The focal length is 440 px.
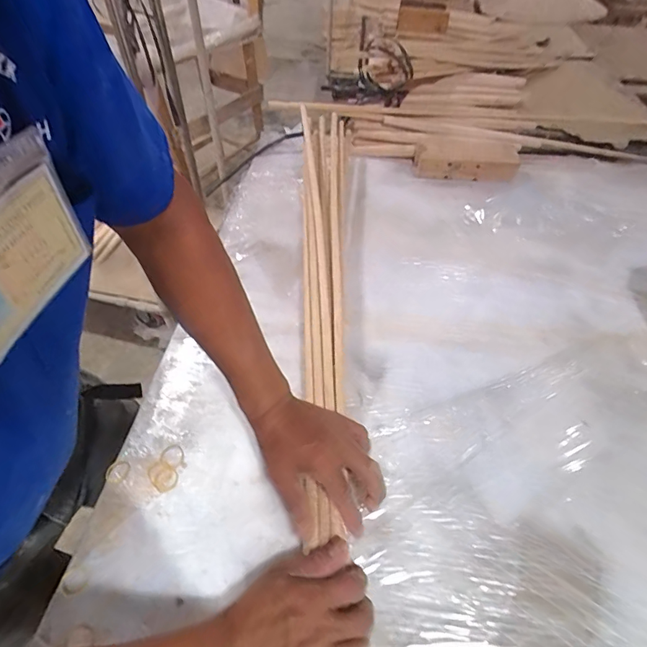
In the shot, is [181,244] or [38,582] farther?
[38,582]

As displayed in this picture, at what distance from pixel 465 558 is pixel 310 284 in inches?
16.27

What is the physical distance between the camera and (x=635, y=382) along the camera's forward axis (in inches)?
25.25

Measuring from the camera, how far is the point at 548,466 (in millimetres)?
545

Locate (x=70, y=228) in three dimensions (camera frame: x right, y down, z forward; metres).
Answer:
(-0.154, -0.058, 0.266)

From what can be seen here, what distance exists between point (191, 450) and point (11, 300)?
1.213ft

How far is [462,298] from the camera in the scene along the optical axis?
72.3 centimetres

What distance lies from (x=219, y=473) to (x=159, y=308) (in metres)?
1.10

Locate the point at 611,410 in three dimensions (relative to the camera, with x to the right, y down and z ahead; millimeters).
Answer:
(390, 118, 591)

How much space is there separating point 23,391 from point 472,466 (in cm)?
48.2

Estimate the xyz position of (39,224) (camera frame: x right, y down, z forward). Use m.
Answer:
(-0.157, -0.055, 0.241)

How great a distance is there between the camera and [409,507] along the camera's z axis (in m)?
0.51

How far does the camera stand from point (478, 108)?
101.5cm

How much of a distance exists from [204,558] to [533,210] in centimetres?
84.3

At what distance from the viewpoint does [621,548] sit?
19.04 inches

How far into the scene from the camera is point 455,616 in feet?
1.45

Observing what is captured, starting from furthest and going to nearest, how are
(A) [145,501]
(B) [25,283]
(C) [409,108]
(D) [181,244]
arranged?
(C) [409,108] → (A) [145,501] → (D) [181,244] → (B) [25,283]

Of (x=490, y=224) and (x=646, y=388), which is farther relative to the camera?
(x=490, y=224)

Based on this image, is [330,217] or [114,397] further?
[330,217]

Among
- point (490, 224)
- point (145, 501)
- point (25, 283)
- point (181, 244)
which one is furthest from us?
point (490, 224)

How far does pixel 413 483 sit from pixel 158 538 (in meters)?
0.30

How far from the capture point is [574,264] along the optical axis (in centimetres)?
78.5

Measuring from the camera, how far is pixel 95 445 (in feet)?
1.93
